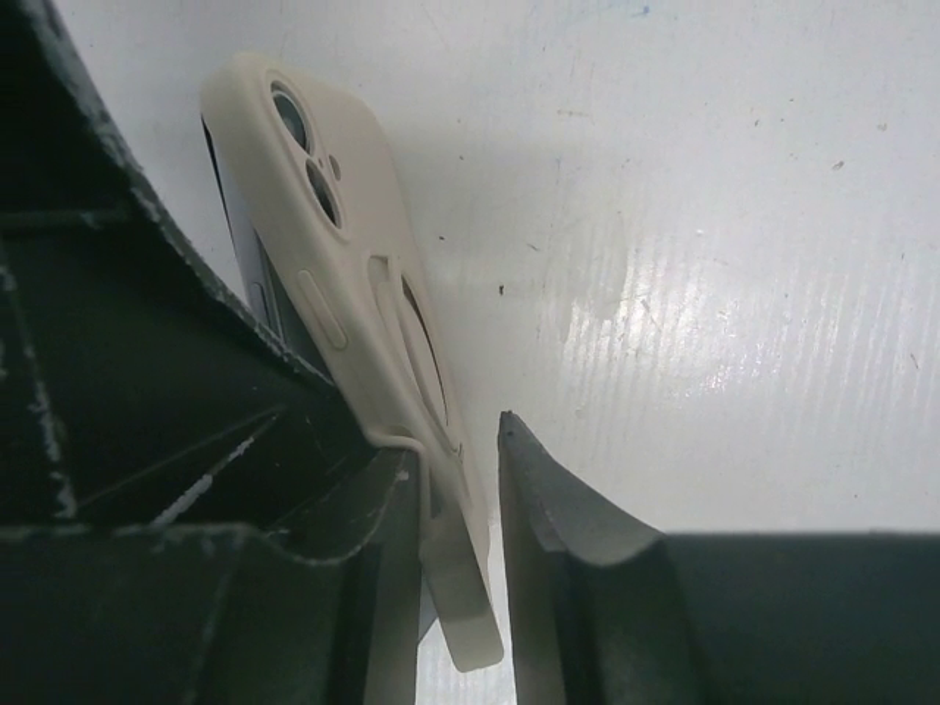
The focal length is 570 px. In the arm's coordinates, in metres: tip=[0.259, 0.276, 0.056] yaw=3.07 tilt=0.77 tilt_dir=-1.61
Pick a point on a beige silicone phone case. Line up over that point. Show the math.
Beige silicone phone case: at (304, 150)
Spot straight below the gripper: (473, 387)
Offset right in the image ≈ -0.032 m
Offset up in the image ≈ 0.062 m
Image right, in the arm's axes = (cos(yaw), sin(yaw)) = (cos(3.07), sin(3.07)) = (-0.997, 0.072)
Image up, in the arm's axes = (-sin(yaw), cos(yaw)) = (-0.072, -0.997)
Move = offset right × image right + offset up × image up = -0.032 × (-0.997, 0.072) + 0.062 × (-0.072, -0.997) = (0.027, -0.064) m
New position = tip + move = (0.259, 0.276) + (0.027, -0.064) = (0.286, 0.212) m
Length of the move = √(0.027² + (-0.064)²) = 0.069 m
Lined up to begin with (within 0.02 m)? 0.069 ≥ 0.02, so no
